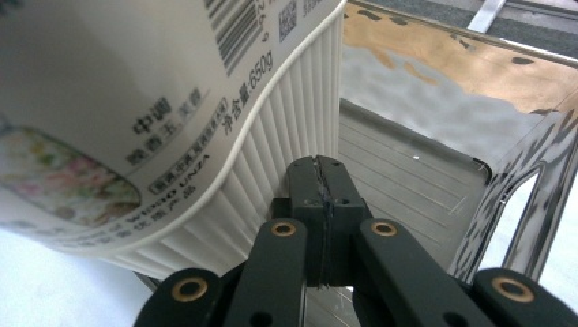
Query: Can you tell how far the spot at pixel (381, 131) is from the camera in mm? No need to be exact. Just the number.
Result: 194
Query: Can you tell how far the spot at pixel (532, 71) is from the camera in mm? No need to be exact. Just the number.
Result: 123
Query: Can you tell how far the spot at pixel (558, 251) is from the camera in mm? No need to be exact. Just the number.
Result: 148
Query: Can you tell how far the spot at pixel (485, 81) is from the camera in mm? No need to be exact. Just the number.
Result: 138
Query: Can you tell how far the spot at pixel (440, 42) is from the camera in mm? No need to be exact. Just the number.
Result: 137
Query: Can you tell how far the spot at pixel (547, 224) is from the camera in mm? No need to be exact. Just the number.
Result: 85
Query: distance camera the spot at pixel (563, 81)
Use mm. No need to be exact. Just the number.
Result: 118
